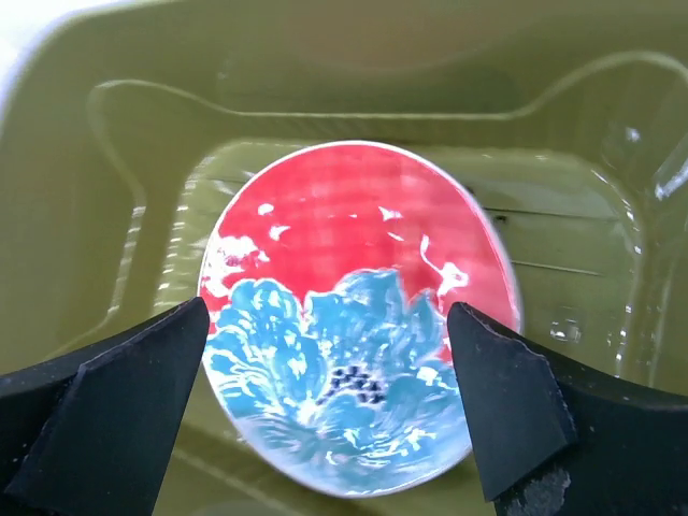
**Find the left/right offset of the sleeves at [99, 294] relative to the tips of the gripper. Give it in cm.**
Not visible.

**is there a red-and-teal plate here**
Yes.

